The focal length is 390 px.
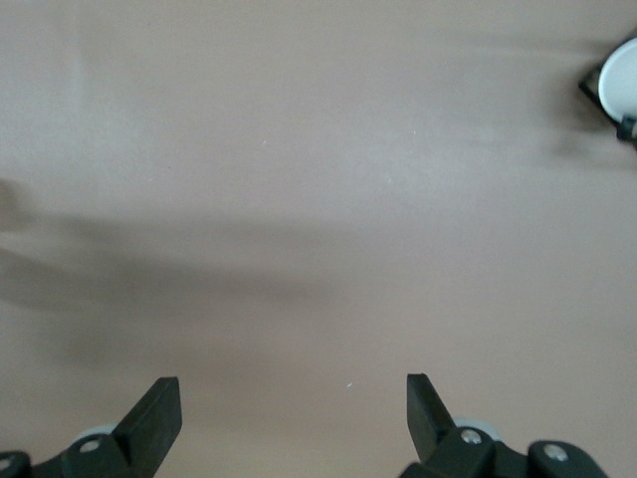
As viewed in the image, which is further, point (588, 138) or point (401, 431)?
point (401, 431)

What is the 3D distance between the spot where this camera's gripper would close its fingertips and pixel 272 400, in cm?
50.4

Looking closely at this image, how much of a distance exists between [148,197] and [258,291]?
22.3 centimetres

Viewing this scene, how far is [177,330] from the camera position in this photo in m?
0.619

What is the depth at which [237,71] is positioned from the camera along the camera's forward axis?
1.829ft

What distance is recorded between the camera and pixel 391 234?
22.47 inches

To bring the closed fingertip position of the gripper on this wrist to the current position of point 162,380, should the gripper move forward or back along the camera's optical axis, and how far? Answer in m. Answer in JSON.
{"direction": "back", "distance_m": 0.024}

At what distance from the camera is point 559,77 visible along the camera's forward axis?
0.523 m

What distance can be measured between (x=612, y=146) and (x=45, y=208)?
0.853 meters

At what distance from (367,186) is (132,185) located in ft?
1.184

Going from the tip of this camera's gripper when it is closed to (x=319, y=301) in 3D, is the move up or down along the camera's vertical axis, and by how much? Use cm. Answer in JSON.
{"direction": "down", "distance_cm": 3.3}

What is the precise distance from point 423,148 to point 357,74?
14.1 centimetres

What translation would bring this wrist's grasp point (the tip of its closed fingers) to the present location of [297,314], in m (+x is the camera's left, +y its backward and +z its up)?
(0.026, -0.435, -0.054)

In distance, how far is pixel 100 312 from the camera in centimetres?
62.6

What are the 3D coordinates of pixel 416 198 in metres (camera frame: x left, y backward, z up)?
(-0.139, -0.561, 0.061)

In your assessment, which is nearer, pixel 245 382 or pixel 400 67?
pixel 400 67

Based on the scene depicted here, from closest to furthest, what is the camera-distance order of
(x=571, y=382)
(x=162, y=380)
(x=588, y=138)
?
(x=162, y=380)
(x=588, y=138)
(x=571, y=382)

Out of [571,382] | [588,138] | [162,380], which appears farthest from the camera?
[571,382]

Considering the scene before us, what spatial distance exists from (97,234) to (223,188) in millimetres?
221

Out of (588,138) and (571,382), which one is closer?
(588,138)

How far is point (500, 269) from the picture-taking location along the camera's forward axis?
1.851 feet

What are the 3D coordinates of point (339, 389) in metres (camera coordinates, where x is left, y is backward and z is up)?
(-0.030, -0.610, -0.237)

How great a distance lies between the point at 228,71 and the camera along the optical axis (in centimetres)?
55.9

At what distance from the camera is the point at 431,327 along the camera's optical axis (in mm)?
584

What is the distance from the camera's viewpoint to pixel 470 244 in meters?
0.563

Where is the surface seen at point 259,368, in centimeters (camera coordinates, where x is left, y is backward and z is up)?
(9.9, -61.6, -20.6)

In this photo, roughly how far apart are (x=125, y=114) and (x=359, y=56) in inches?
14.13
